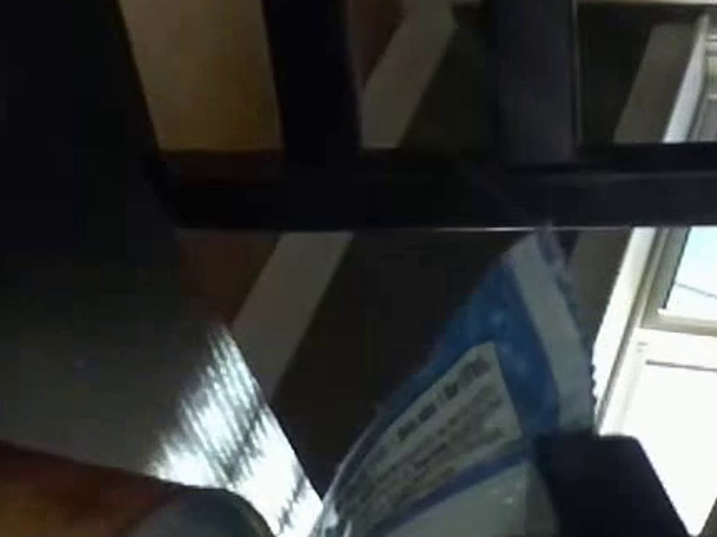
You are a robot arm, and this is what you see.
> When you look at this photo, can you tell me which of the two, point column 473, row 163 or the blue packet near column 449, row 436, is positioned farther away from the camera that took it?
Point column 473, row 163 lies farther out.
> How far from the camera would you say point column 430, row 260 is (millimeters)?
It's 1752 millimeters away.
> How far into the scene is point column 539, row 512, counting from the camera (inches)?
Approximately 5.8 inches.
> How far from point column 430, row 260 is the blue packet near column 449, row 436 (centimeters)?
~158.3 centimeters
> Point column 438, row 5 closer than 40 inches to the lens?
No.
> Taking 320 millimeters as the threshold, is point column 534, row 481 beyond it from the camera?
No.
